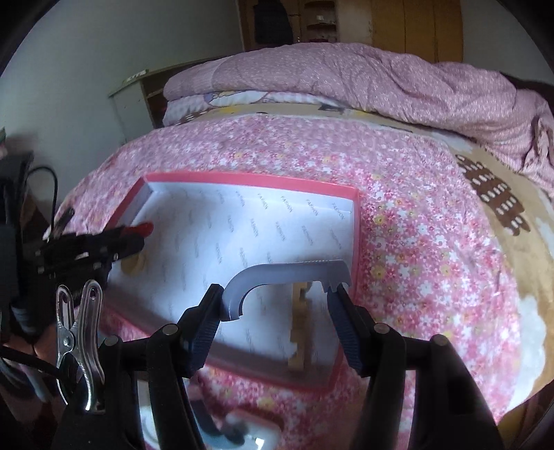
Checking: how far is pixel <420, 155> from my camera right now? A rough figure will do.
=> 32 cm
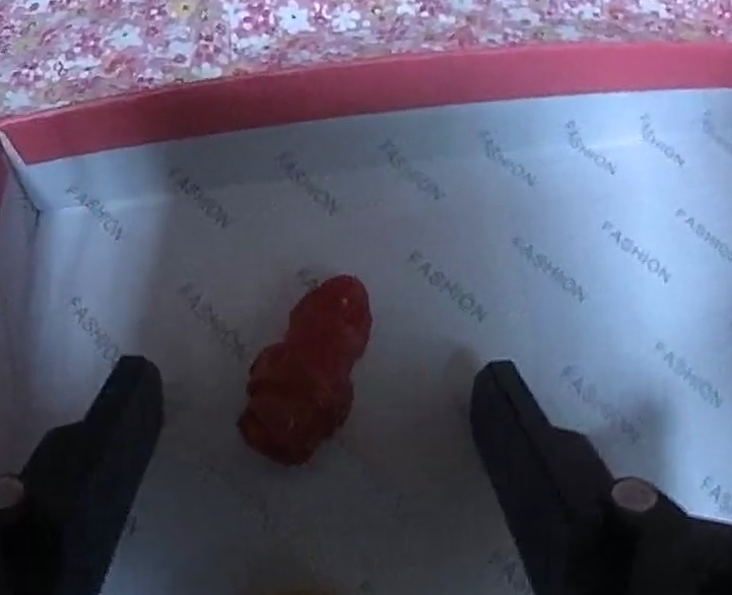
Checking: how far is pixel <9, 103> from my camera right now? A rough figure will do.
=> 18 cm
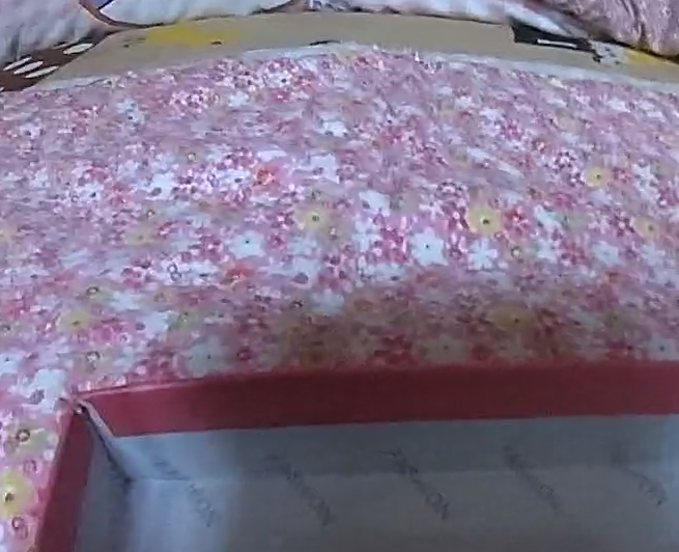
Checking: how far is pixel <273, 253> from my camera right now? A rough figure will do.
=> 22 cm
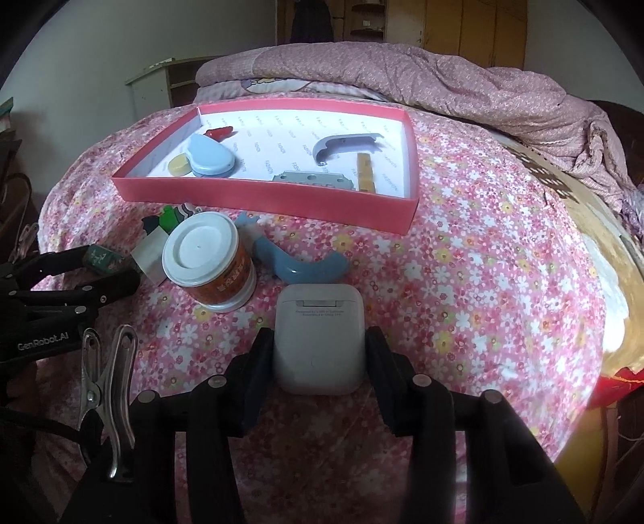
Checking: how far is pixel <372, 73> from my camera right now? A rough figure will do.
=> 57 cm
